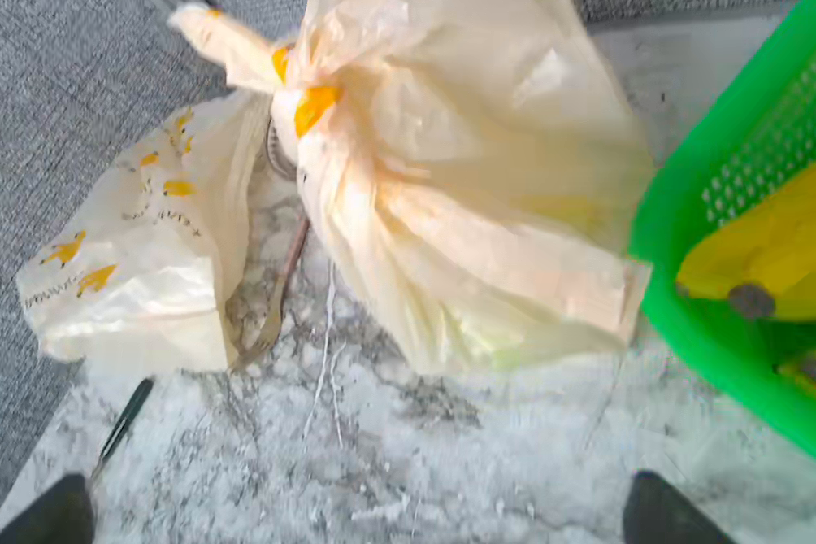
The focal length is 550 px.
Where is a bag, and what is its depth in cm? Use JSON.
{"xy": [452, 113], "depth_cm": 28.1}
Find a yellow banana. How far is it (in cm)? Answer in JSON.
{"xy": [712, 272], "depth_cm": 23.3}
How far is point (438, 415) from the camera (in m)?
0.390
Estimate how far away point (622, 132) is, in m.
0.303
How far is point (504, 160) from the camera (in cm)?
28.6
